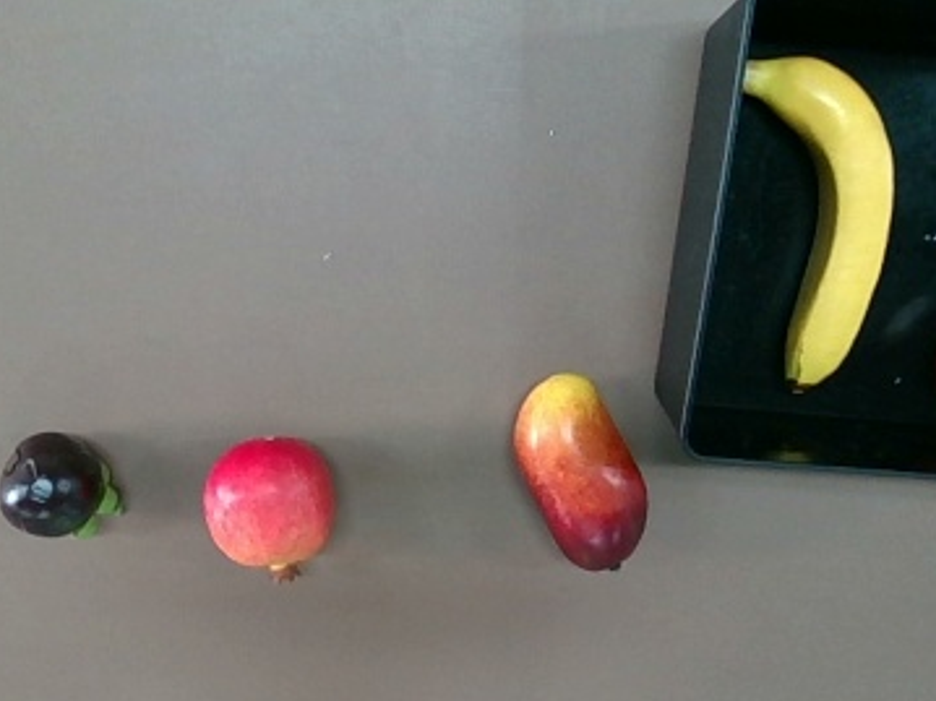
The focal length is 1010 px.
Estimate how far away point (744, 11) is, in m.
0.480
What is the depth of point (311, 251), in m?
0.597
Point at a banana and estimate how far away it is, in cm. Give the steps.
Location: (812, 92)
Opposite edges: (809, 57), (850, 344)
Size in the image = sqrt((850 - 809)^2 + (344 - 57)^2) = 290 px
Real size ≈ 15.7 cm
Distance from the camera = focal length * real size / size in the image = 1010 * 15.7 / 290 = 54.7 cm
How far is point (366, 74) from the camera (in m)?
0.569
